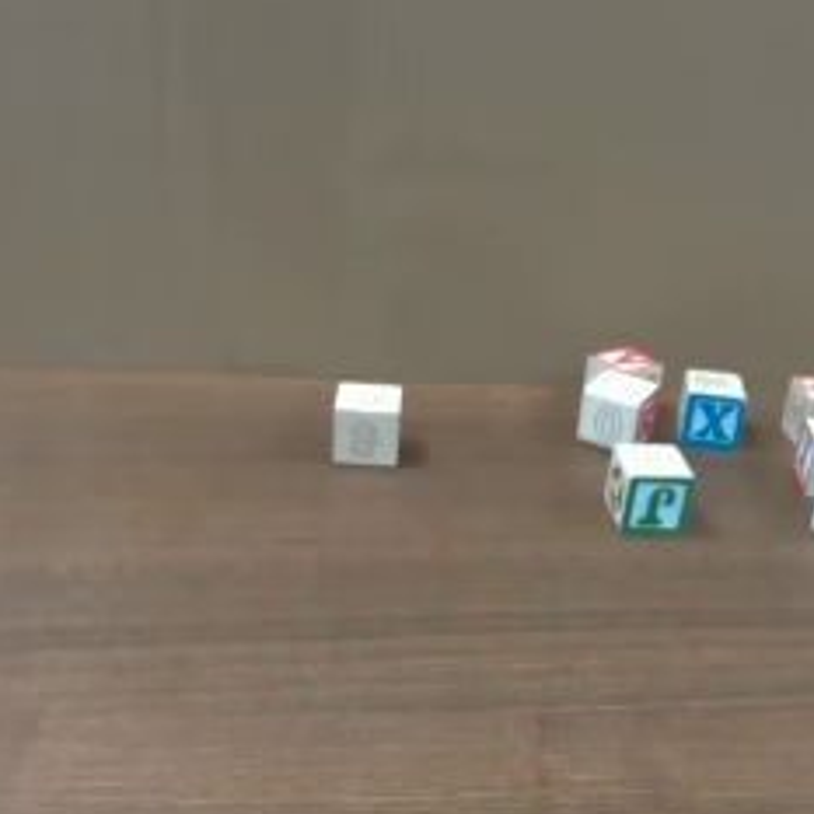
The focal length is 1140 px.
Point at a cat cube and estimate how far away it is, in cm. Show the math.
Pixel: (651, 480)
Edge pixels: (649, 445), (649, 532)
Span in the image = 532 − 445 = 87 px
Actual span ≈ 3.9 cm
Distance from the camera = focal length × actual span / span in the image = 1140 × 3.9 / 87 = 51.1 cm
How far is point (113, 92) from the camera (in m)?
0.54
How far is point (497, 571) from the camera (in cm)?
47.1
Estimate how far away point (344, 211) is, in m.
0.58
